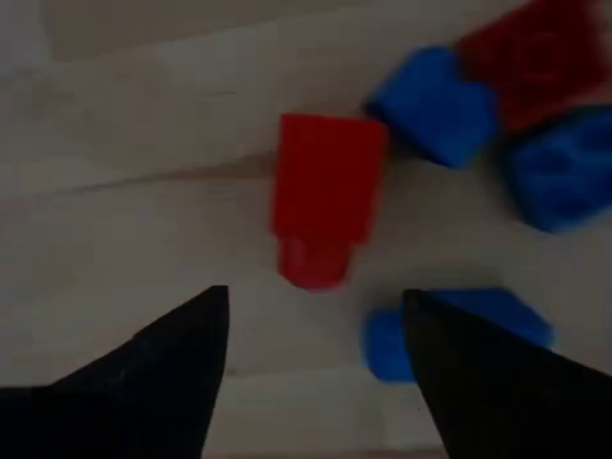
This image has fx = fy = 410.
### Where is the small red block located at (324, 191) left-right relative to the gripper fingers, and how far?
Right: 0.1 inches.

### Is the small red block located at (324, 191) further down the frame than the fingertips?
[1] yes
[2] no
[2]

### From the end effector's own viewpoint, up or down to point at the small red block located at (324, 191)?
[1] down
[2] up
[2]

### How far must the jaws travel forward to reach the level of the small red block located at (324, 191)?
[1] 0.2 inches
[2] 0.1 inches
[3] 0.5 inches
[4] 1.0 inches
[4]

